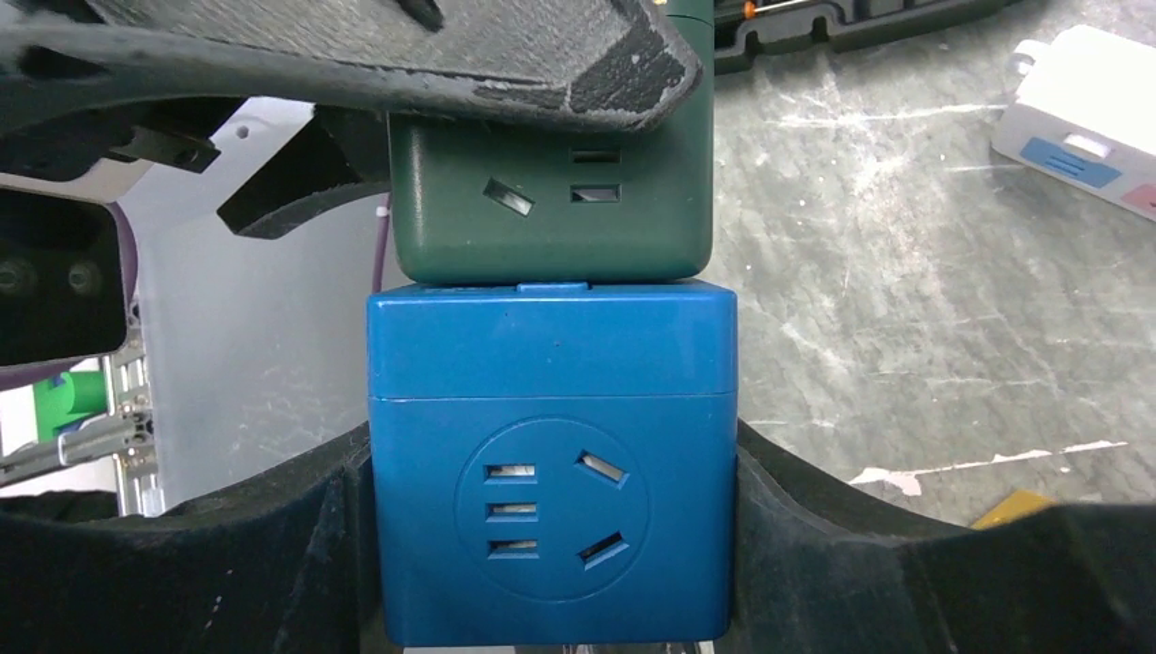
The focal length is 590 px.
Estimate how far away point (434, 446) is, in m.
0.091
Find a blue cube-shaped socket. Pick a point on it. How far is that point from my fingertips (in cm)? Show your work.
Where the fingertips would meet: pixel (565, 398), depth ≈ 14.9 cm
Blue cube-shaped socket: pixel (555, 412), depth ≈ 9.1 cm
Forward = object depth - fingertip depth = 9.1 - 14.9 = -5.8 cm
Right of the fingertips ≈ 0.1 cm
Down from the fingertips ≈ -0.5 cm
Straight-line distance = √(forward² + right² + down²) = √((-5.8)² + 0.1² + (-0.5)²) = 5.8 cm
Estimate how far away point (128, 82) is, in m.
0.080
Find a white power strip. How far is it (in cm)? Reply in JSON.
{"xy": [1077, 123], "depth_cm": 20.7}
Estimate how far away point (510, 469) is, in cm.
9.3
